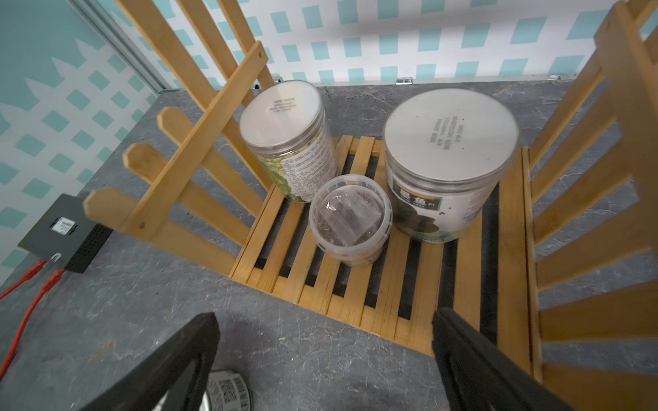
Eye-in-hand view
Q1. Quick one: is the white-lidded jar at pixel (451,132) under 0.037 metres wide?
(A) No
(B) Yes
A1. A

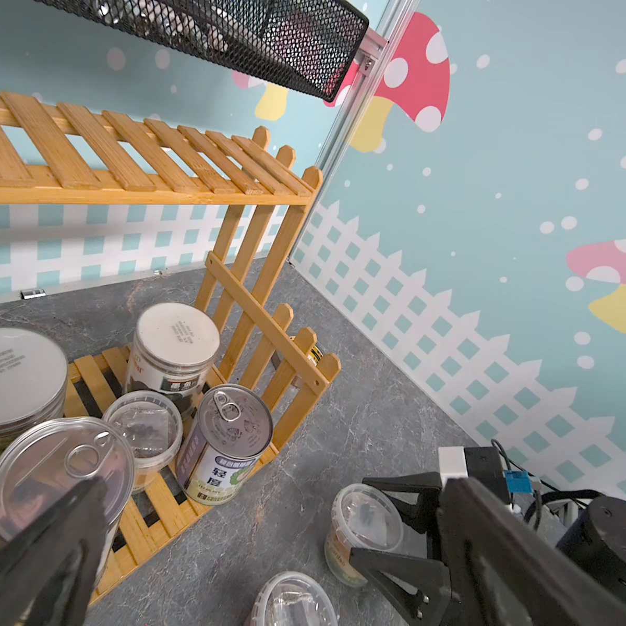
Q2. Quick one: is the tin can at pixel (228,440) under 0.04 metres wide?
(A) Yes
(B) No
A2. B

